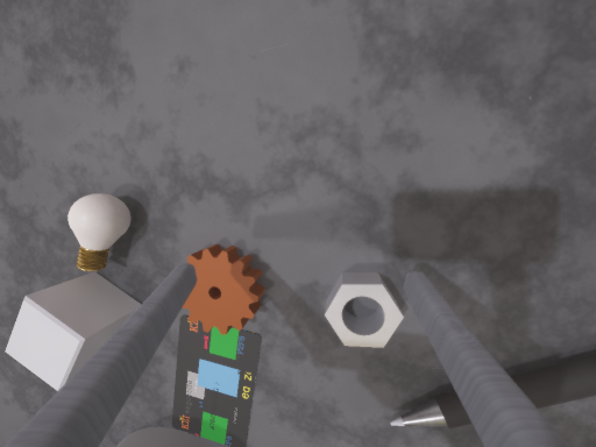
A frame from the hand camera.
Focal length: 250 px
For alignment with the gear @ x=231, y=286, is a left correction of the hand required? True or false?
true
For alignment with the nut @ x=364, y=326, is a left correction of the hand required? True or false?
false
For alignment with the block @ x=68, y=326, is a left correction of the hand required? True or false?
true
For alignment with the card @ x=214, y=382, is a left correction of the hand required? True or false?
true
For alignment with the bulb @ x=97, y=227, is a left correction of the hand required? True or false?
true
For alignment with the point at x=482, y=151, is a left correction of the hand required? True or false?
false
